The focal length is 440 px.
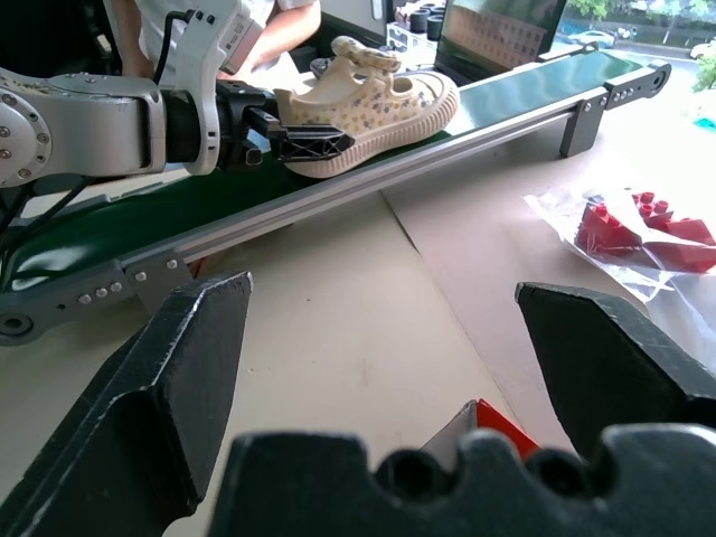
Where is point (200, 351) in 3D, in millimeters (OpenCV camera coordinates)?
(-25, 14, 70)

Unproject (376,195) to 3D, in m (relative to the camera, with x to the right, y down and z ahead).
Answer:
(0.022, -0.074, 0.459)

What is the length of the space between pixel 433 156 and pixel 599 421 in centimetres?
35.4

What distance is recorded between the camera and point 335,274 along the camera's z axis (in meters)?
0.38

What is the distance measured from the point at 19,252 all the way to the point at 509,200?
41.7cm

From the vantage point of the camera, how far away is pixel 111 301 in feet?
1.01

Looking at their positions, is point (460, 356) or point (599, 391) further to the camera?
point (460, 356)

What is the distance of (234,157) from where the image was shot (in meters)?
0.32

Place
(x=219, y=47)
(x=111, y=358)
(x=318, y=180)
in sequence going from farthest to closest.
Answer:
(x=318, y=180), (x=219, y=47), (x=111, y=358)

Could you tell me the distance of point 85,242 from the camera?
1.056ft

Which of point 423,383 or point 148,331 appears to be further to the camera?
point 423,383

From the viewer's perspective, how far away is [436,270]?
375 millimetres

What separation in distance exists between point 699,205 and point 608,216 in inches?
5.34

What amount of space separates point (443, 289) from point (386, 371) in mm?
92

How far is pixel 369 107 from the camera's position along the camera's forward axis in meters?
0.37

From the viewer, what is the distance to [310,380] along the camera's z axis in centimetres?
30.2

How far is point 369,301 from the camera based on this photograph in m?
0.35
